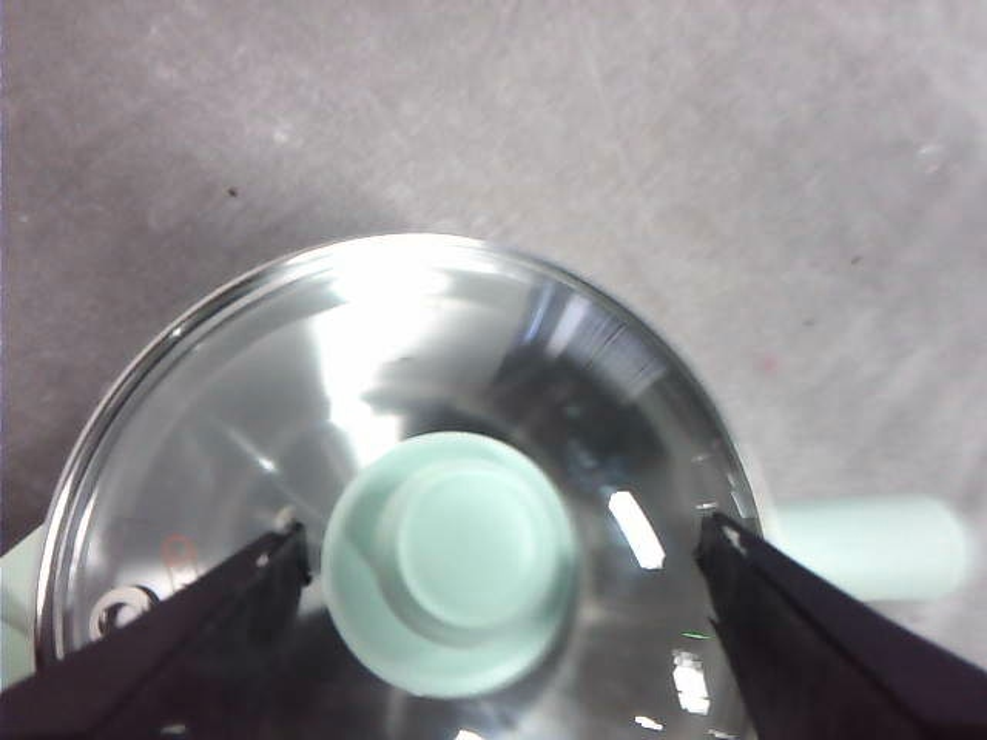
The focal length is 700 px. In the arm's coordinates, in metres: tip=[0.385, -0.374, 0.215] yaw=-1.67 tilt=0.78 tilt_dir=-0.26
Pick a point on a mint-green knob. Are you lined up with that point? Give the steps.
Mint-green knob: pixel (451, 543)
Going straight down, the gripper lands at: (510, 539)
Offset right in the image ≈ -0.011 m
Offset up in the image ≈ -0.002 m
Image right, in the arm's axes = (cos(yaw), sin(yaw)) = (cos(-1.67), sin(-1.67)) = (-0.099, -0.995)
Image up, in the arm's axes = (-sin(yaw), cos(yaw)) = (0.995, -0.099)
Move = offset right × image right + offset up × image up = -0.011 × (-0.099, -0.995) + (-0.002) × (0.995, -0.099) = (-0.001, 0.011) m
Target = tip + move = (0.385, -0.374) + (-0.001, 0.011) = (0.384, -0.363) m
Length of the move = √((-0.001)² + 0.011²) = 0.011 m
Lined up (within 0.02 m)? 0.011 < 0.02, so yes
